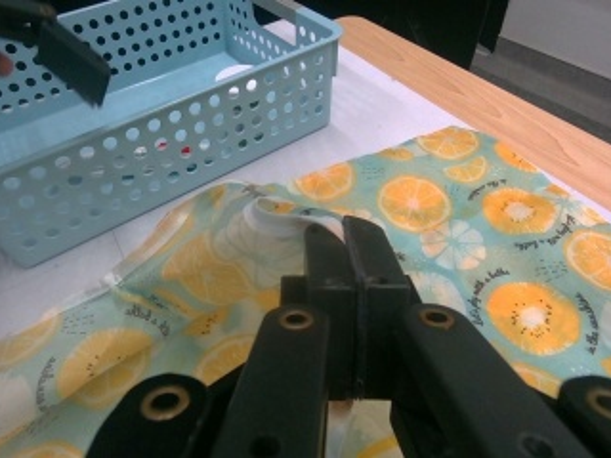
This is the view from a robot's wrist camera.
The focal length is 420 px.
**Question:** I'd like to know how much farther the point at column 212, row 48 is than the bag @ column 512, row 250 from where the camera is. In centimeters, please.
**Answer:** My estimate is 20.4 cm.

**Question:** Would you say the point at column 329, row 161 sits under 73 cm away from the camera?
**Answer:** Yep

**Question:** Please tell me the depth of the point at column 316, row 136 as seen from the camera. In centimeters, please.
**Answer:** That's 36.4 cm.

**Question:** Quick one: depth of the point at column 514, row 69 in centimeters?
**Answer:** Close to 159.6 cm.

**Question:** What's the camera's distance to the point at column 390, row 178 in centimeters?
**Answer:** I'd say 31.1 cm.

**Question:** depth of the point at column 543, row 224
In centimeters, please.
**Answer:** It's roughly 26.9 cm from the lens.

